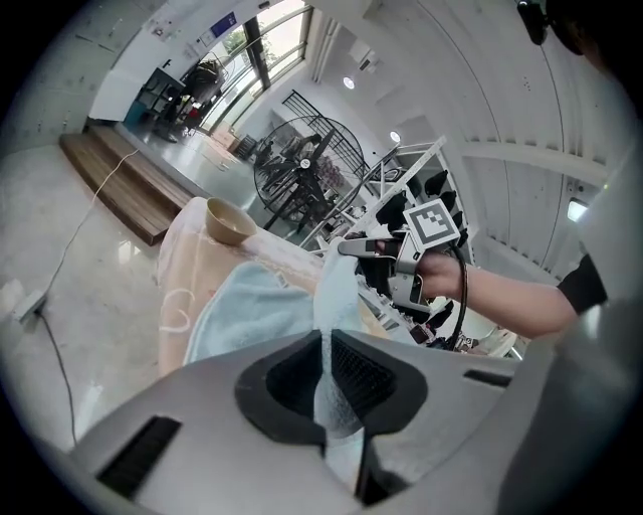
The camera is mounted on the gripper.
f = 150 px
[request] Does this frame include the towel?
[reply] yep
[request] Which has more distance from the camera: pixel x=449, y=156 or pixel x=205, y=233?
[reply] pixel x=449, y=156
